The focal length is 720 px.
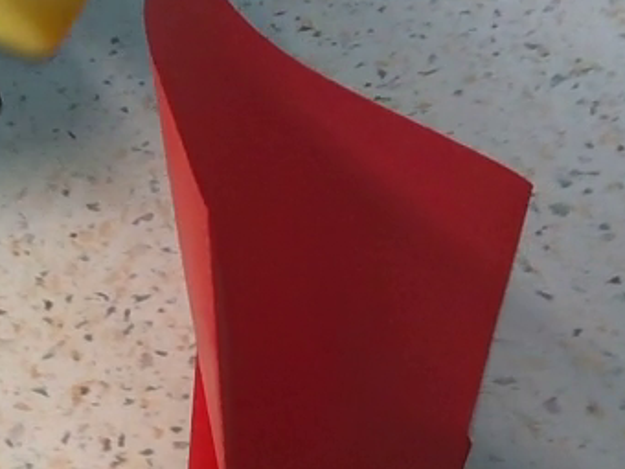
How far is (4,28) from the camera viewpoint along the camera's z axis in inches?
3.48

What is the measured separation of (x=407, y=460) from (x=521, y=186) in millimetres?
66

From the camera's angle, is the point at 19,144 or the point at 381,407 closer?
the point at 381,407

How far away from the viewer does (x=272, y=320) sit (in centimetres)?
14.8

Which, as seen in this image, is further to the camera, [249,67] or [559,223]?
[249,67]

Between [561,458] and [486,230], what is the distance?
0.048 metres

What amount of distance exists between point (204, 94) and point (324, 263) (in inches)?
2.27

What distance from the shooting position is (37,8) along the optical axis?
0.091 meters

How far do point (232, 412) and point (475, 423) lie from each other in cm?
4.5

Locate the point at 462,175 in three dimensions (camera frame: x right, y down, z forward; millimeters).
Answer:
(32, -13, 165)

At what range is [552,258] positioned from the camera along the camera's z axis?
0.153 m

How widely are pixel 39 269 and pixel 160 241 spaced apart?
2.9 cm

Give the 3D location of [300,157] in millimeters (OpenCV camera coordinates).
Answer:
(-3, -18, 170)

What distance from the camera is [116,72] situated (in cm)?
19.0

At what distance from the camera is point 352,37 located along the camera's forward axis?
0.190 meters

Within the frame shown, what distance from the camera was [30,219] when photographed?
167mm

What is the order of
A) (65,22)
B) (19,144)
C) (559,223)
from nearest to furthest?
(65,22), (559,223), (19,144)

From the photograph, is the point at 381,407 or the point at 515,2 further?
the point at 515,2

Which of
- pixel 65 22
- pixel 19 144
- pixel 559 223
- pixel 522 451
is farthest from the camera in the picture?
pixel 19 144

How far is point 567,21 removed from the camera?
18.7 centimetres

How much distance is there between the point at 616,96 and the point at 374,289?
74mm

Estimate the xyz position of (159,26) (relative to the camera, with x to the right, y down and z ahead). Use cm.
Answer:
(-4.2, -5.7, 19.6)

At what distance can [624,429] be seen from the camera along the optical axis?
134mm
